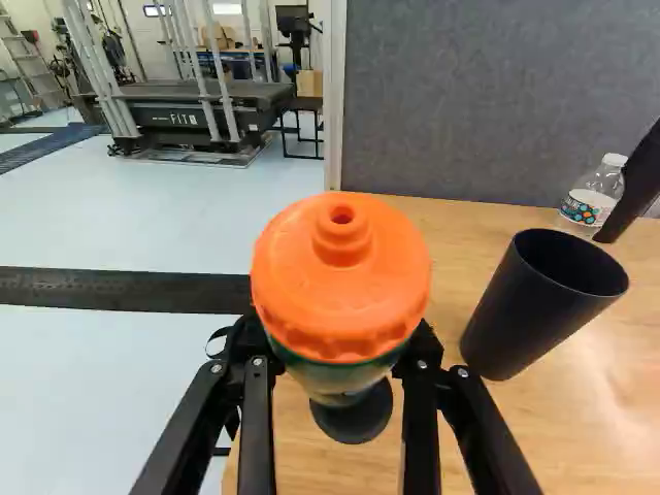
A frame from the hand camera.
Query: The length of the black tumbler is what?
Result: 17.7 centimetres
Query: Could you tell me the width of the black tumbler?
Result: 8.7 centimetres
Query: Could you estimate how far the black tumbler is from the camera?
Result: 19.0 centimetres
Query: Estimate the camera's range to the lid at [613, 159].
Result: 35.0 centimetres
